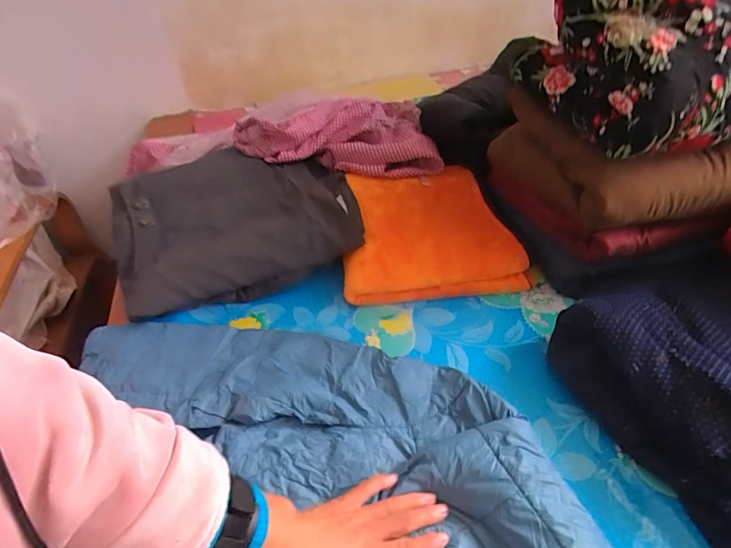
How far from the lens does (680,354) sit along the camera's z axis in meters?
0.466

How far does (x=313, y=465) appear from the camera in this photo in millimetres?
483

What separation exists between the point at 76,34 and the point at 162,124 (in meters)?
0.358

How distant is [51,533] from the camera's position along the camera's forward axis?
263 millimetres

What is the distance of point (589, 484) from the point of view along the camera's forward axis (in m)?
0.467

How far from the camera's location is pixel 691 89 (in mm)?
449

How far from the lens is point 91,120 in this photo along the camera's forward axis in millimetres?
1275

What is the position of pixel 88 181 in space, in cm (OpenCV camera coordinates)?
(-87.5, -29.2, 133.3)

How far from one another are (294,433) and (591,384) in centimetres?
36.7

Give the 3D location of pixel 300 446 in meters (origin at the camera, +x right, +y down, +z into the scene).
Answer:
(-0.077, 0.203, 0.496)

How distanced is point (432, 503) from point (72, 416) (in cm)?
34.8

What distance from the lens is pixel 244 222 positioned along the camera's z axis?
2.448ft

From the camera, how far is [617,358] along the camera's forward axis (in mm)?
487

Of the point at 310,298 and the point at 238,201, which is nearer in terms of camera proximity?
the point at 310,298

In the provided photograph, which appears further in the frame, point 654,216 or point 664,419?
point 654,216

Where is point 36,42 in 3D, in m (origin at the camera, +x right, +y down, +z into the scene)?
(-0.950, -0.667, 1.216)

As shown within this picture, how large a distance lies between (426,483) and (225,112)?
119.5 centimetres

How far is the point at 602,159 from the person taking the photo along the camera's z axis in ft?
1.733

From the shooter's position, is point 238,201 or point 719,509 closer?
point 719,509

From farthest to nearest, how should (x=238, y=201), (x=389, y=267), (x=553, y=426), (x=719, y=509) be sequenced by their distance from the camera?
(x=238, y=201) > (x=389, y=267) > (x=553, y=426) > (x=719, y=509)

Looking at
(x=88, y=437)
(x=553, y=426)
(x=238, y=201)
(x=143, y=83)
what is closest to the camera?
(x=88, y=437)

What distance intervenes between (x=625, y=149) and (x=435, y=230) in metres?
0.298

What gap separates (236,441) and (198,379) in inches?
5.00
